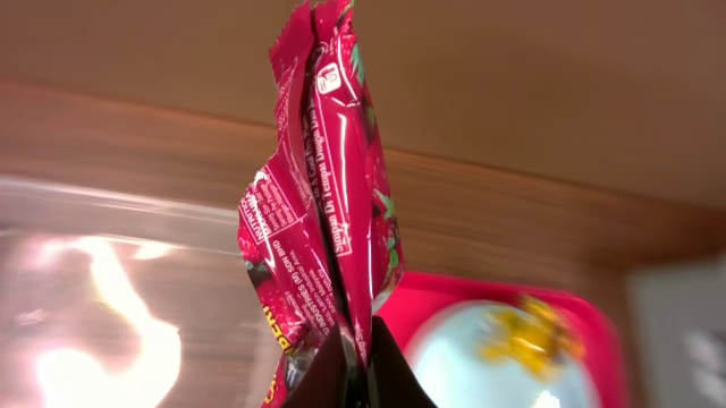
### How should the TCP move, along its own three axes, to reach the red wrapper at x=323, y=215?
[A] left by 8 mm, up by 33 mm and forward by 3 mm
[B] left by 8 mm, down by 33 mm and forward by 3 mm
A

